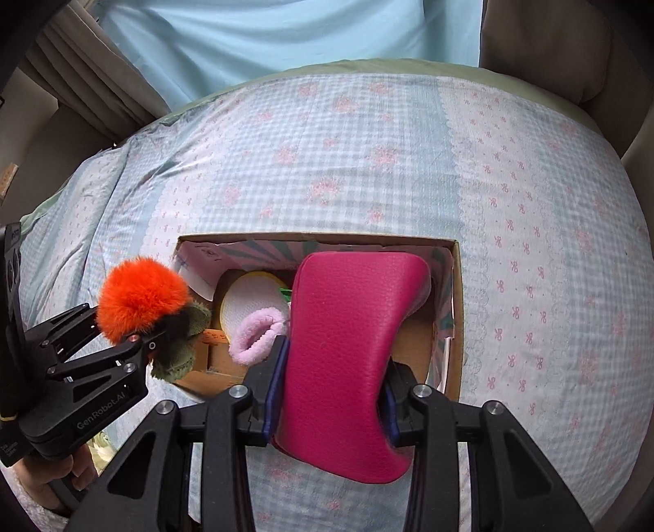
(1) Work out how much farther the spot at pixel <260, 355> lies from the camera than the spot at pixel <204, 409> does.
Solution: 0.180 metres
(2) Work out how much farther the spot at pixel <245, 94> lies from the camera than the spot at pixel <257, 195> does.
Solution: 0.103 metres
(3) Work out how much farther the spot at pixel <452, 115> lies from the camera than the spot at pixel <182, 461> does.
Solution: 0.287 metres
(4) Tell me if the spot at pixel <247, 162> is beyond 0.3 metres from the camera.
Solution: Yes
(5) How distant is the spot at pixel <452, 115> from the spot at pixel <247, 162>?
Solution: 0.391 metres
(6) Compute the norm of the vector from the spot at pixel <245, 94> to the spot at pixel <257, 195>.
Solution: 0.366 metres
